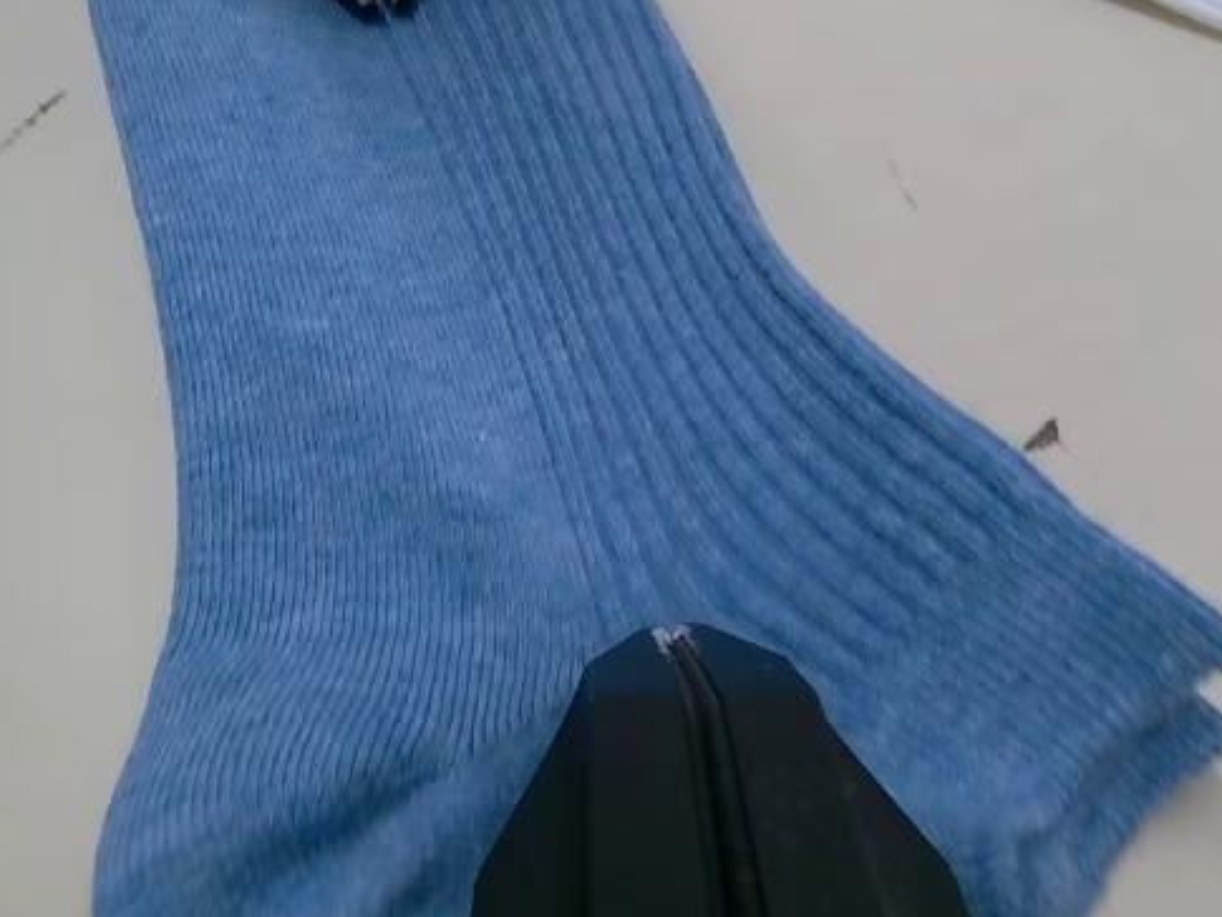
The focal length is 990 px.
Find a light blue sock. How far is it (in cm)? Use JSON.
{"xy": [520, 409], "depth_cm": 11.6}
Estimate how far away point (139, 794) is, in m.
0.085
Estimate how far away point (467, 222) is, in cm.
13.1
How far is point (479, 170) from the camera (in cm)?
13.5
